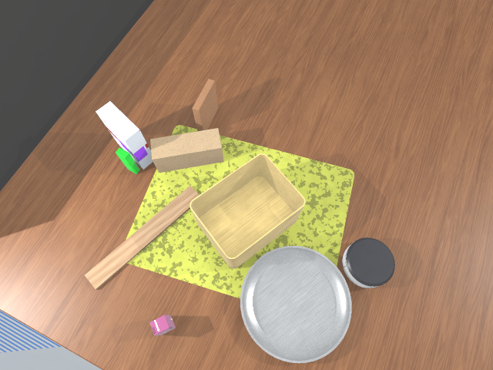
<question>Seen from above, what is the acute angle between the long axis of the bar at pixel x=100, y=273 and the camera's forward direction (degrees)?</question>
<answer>Approx. 45 deg.</answer>
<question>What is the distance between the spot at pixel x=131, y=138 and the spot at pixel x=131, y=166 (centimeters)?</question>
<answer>Approx. 8 centimetres.</answer>
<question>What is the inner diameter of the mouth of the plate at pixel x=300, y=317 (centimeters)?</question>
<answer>Approx. 18 centimetres.</answer>
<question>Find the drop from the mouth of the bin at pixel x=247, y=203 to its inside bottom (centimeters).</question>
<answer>Approx. 9 centimetres.</answer>
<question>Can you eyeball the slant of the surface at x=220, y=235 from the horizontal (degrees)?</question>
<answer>Approx. 0 deg.</answer>
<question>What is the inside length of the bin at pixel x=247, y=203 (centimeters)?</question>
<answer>Approx. 16 centimetres.</answer>
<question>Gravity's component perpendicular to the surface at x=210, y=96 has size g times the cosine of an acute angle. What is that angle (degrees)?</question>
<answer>Approx. 89 deg.</answer>
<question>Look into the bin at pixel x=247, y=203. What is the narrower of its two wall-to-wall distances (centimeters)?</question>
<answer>Approx. 12 centimetres.</answer>
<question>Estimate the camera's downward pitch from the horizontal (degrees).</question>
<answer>Approx. 68 deg.</answer>
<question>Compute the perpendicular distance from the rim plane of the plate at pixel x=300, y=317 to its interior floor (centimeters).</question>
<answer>Approx. 2 centimetres.</answer>
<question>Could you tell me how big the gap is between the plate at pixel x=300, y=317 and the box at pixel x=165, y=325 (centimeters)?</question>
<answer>Approx. 11 centimetres.</answer>
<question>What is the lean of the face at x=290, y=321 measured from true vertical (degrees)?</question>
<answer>Approx. 90 deg.</answer>
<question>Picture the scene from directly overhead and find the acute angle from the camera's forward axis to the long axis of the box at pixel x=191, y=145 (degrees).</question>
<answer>Approx. 79 deg.</answer>
